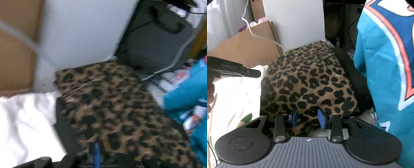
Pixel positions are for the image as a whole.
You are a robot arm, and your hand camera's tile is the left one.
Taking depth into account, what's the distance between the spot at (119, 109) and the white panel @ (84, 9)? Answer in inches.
7.3 in

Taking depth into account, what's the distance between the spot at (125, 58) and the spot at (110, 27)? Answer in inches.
10.5 in

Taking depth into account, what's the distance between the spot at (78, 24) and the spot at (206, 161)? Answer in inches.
14.6 in

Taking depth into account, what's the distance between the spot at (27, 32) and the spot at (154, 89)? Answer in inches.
16.0 in

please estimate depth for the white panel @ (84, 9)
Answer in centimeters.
27.1 cm

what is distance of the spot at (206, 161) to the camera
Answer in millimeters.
258 mm

